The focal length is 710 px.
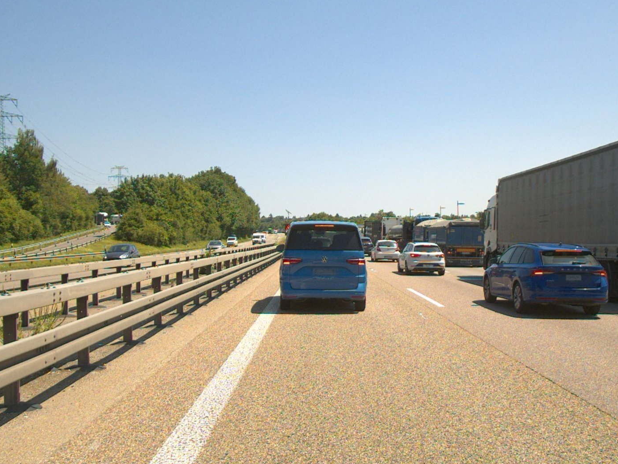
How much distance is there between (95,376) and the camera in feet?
26.8

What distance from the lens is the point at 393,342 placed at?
35.6 ft

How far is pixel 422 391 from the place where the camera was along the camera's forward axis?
7298mm

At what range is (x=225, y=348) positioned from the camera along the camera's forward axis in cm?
1017

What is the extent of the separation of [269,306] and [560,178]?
10.8m

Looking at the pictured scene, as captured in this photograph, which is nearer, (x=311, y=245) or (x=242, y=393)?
(x=242, y=393)

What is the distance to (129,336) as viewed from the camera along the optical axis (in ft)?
34.2

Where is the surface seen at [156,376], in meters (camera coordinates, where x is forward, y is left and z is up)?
(8.22, 1.74, -1.58)

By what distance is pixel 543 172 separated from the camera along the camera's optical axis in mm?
23755

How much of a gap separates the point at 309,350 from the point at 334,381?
214 centimetres

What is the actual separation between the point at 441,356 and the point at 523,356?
1.10 meters

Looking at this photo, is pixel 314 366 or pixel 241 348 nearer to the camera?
pixel 314 366

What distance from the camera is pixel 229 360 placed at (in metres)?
9.22

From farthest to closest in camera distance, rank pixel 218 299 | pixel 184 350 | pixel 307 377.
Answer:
pixel 218 299
pixel 184 350
pixel 307 377

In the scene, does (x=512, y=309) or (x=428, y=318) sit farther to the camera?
(x=512, y=309)

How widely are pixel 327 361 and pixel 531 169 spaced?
1792cm

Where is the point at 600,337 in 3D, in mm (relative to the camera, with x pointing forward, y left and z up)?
(11492, -4748, -1631)

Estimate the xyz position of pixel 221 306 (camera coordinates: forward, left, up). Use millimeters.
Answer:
(16723, 2035, -1664)

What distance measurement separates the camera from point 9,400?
21.1ft

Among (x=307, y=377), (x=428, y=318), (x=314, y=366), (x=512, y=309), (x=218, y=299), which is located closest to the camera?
(x=307, y=377)

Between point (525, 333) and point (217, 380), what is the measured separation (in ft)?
20.2

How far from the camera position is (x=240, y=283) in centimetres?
2564

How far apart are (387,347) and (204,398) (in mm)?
3985
